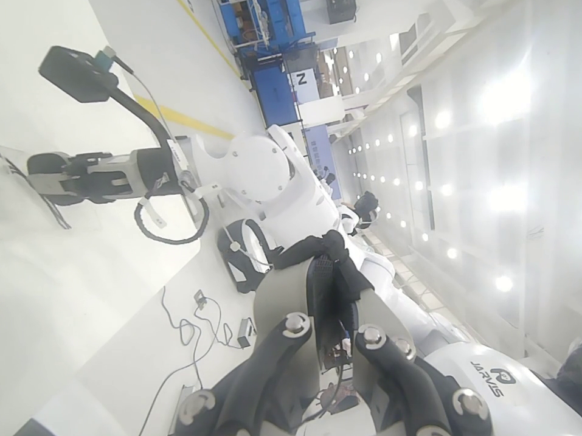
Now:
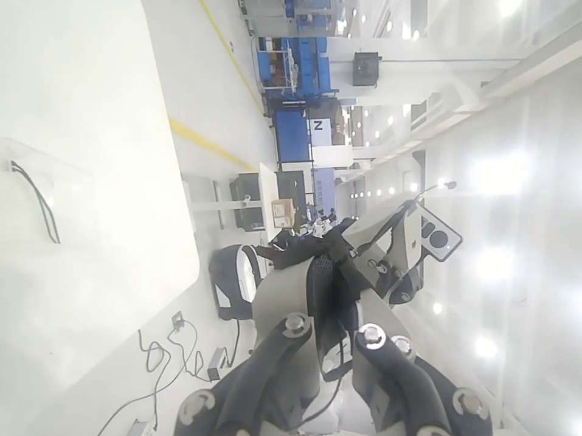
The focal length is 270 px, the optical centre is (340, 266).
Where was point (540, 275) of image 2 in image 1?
[555, 201]
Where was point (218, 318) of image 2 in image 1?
[237, 292]
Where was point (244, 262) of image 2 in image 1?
[250, 236]
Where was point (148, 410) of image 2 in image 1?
[192, 377]
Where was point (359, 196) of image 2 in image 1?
[357, 151]
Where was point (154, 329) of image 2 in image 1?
[180, 308]
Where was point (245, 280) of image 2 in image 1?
[255, 253]
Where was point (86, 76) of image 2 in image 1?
hidden
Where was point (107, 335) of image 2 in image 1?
[129, 302]
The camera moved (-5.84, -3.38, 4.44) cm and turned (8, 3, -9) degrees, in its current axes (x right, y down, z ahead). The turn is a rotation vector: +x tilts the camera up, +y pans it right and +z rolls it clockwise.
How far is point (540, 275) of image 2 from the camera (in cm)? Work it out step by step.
Match in image 1: (555, 201)
Lens distortion: small
Without the rotation = (555, 201) rotated by (-8, -3, 9) degrees = (534, 273)
Disparity in x = 534 - 540 = -6 px, too small to triangulate
Depth ~ 402.9 cm
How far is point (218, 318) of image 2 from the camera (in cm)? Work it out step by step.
Match in image 1: (237, 292)
Lens distortion: small
Without the rotation = (237, 292) rotated by (-8, -3, 9) degrees = (212, 313)
Disparity in x = 212 - 218 = -6 px, too small to triangulate
Depth ~ 243.1 cm
